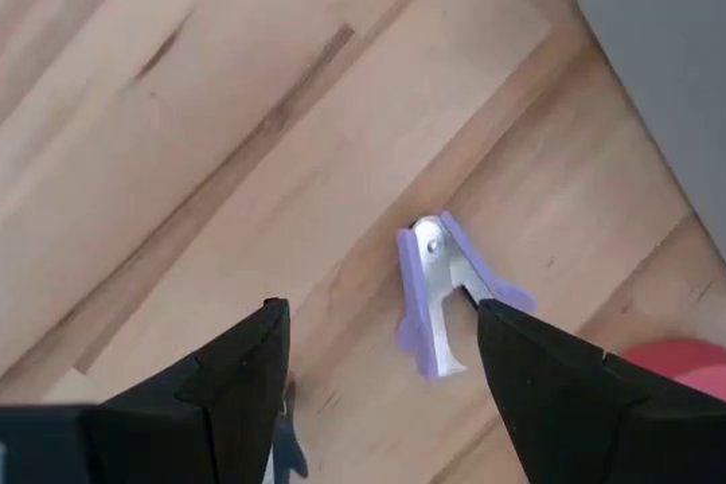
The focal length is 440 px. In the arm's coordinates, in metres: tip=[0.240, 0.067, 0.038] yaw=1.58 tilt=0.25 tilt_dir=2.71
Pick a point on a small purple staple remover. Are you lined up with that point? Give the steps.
Small purple staple remover: pixel (444, 291)
Going straight down, the gripper lands at: (361, 283)
Offset right in the picture ≈ 0.025 m
Offset up in the picture ≈ 0.000 m
Picture right, in the arm's axes = (cos(yaw), sin(yaw)) = (cos(1.58), sin(1.58)) = (-0.009, 1.000)
Picture up, in the arm's axes = (-sin(yaw), cos(yaw)) = (-1.000, -0.009)
Move = offset right * picture right + offset up * picture up = 0.025 * (-0.009, 1.000) + 0.000 * (-1.000, -0.009) = (0.000, 0.025) m
Target = tip + move = (0.240, 0.067) + (0.000, 0.025) = (0.240, 0.092) m
Distance to move = sqrt(0.000^2 + 0.025^2) = 0.025 m
Lined up (within 0.02 m)? 0.025 >= 0.02, so no
